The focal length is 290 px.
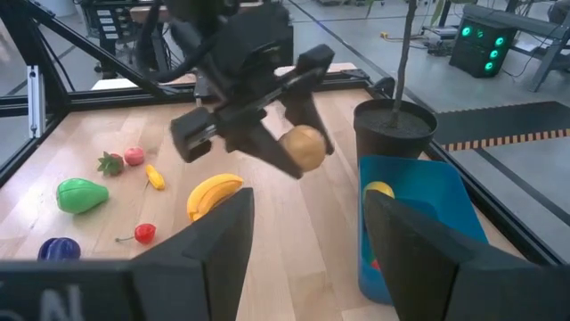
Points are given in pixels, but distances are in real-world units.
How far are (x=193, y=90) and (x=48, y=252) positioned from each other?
1.556ft

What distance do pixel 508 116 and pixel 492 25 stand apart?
3.270 ft

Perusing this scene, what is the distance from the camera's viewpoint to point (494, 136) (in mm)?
2072

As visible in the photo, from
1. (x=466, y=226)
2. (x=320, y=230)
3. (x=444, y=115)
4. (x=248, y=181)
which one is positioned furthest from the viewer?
(x=444, y=115)

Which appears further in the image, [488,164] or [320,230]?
[488,164]

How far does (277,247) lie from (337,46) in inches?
145.66

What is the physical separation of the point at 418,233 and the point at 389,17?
5.63 meters

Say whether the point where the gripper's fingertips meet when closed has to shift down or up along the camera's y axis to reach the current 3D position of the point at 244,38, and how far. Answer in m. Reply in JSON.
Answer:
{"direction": "up", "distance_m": 0.113}

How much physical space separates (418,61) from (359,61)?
0.71 meters

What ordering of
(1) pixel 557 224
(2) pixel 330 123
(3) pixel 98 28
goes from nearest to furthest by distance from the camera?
(2) pixel 330 123
(1) pixel 557 224
(3) pixel 98 28

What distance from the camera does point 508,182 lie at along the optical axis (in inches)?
67.13

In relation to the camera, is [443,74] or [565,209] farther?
[443,74]

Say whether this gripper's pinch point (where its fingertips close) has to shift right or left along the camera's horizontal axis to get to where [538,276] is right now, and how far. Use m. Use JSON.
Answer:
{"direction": "right", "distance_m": 0.028}

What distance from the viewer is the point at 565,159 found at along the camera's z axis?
190.1 cm

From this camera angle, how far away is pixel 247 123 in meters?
0.25

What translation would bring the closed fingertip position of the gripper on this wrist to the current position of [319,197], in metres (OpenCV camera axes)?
(0.043, 0.040, 0.328)

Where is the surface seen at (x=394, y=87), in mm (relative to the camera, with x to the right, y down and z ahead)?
(276, -176, 719)

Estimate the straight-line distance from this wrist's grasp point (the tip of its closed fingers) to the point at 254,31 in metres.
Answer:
0.17

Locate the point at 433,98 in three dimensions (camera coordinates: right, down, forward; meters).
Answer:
(1.338, -0.535, 2.565)

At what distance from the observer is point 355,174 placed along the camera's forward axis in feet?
1.57

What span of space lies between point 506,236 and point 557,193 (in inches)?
71.75

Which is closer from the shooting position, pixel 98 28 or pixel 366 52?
pixel 98 28

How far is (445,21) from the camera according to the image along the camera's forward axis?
3827mm

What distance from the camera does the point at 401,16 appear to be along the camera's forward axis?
477.9 centimetres

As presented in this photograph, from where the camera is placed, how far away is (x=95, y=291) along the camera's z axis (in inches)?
1.39

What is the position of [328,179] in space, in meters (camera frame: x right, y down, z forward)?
(0.072, 0.034, 0.469)

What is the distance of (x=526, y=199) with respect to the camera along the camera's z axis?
1.60 metres
